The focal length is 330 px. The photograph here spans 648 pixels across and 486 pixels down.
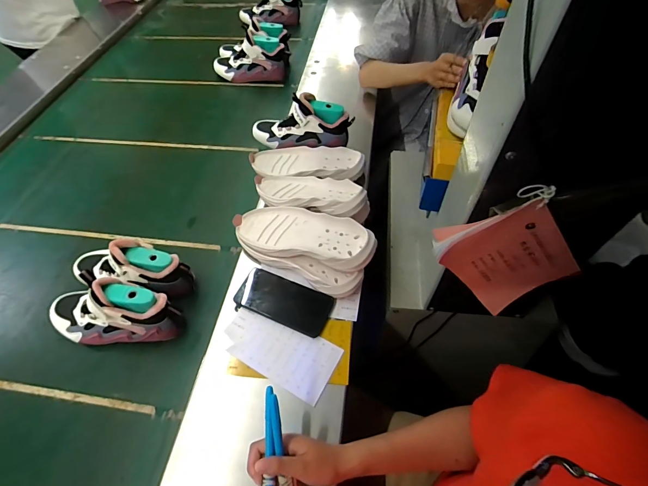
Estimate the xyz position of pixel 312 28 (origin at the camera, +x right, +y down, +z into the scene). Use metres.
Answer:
(-0.043, -0.788, 1.222)

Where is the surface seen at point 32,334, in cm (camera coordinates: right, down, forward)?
(-53.2, 16.8, 60.9)

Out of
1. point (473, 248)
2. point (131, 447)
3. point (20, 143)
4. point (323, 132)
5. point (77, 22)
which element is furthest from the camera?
point (77, 22)

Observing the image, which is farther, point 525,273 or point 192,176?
point 192,176

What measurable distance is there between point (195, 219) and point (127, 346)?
11.38 inches

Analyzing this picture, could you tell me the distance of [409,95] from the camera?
0.97m

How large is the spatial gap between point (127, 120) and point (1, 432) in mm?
790

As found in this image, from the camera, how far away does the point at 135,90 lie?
3.285 ft

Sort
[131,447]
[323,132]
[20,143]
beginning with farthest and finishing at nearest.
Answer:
[20,143], [323,132], [131,447]

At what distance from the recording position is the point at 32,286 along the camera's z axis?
2.186ft

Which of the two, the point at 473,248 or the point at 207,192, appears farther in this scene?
the point at 207,192

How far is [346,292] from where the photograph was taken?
56.4 cm

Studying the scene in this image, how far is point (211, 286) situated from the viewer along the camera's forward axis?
0.64m

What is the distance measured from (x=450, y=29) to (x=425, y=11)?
8.0 centimetres

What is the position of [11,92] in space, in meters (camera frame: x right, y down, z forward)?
(-1.018, -0.491, 1.086)

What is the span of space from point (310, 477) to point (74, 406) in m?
0.41

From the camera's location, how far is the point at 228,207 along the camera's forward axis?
2.499 ft

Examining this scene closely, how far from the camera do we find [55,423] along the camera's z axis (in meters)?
0.53

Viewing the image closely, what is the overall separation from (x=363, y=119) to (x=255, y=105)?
0.34m

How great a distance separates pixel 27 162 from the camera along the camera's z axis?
872 millimetres

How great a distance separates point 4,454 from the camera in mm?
504

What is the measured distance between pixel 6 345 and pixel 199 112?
71.4cm

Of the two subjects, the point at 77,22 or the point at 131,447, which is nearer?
the point at 131,447
